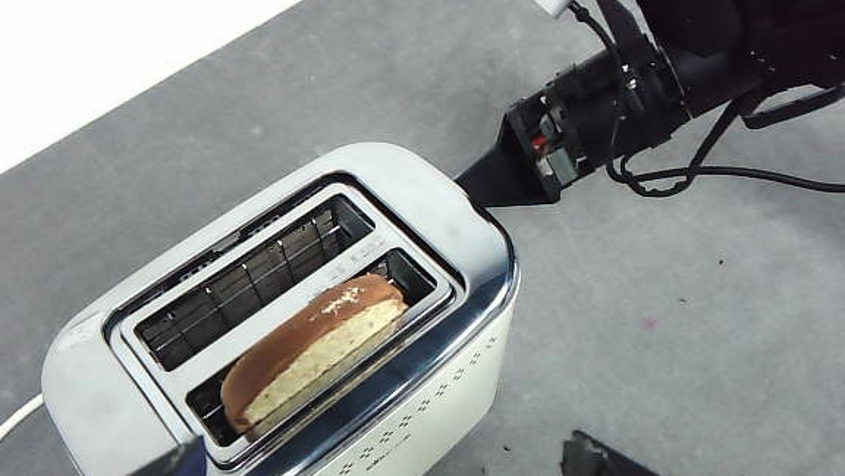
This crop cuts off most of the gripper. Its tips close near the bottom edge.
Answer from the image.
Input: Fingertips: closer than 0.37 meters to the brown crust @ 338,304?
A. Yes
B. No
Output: A
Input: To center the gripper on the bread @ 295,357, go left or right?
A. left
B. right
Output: A
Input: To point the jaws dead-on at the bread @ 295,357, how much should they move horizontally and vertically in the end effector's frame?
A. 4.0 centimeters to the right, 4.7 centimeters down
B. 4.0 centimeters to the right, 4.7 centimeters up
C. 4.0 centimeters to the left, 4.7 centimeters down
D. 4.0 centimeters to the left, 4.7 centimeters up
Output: C
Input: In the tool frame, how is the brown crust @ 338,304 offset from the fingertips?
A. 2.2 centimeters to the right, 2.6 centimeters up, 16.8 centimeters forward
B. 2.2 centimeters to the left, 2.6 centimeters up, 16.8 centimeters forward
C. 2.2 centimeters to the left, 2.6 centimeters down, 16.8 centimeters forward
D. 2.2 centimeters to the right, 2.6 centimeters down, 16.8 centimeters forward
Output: C
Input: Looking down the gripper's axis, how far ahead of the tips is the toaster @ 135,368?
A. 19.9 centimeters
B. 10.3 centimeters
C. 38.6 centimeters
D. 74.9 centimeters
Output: A
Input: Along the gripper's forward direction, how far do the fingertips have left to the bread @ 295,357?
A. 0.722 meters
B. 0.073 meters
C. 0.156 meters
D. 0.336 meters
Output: C
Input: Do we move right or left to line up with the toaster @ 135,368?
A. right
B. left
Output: B
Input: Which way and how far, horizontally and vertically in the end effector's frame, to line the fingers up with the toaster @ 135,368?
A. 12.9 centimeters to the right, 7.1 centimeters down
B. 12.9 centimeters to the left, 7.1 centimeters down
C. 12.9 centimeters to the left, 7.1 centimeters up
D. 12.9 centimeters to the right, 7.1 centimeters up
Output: B
